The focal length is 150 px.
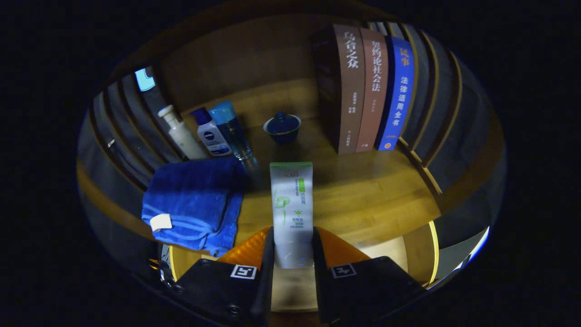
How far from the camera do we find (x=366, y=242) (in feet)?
0.548

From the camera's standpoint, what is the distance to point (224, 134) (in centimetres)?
25.0

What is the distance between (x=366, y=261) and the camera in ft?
0.201

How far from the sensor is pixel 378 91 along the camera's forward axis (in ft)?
0.518

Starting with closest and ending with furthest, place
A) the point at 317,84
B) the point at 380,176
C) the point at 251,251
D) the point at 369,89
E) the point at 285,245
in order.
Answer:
the point at 251,251 < the point at 285,245 < the point at 369,89 < the point at 380,176 < the point at 317,84

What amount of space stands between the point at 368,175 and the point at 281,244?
0.197 meters

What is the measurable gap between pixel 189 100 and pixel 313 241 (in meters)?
0.455

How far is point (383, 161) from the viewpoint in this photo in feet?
0.830

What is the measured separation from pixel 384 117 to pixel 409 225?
0.685 feet

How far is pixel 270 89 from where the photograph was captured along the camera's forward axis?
0.309 meters

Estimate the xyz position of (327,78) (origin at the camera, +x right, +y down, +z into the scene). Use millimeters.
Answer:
(56, -173, 199)

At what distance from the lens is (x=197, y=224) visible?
0.162 meters

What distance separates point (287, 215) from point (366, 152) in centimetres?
23.3

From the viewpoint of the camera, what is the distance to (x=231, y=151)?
1.046 ft

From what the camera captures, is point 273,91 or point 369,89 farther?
point 273,91

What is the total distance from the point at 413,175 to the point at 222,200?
0.337 metres

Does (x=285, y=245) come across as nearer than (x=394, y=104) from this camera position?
Yes

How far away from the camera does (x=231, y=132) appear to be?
0.251 meters

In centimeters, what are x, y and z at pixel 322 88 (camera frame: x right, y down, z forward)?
(5.8, -19.0, 26.0)

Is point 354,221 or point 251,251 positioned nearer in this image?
point 251,251

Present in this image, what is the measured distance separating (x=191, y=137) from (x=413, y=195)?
1.531 ft

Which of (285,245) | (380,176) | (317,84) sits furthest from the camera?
(317,84)

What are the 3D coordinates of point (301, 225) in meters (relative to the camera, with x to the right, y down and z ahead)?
(0.007, 0.053, 0.116)
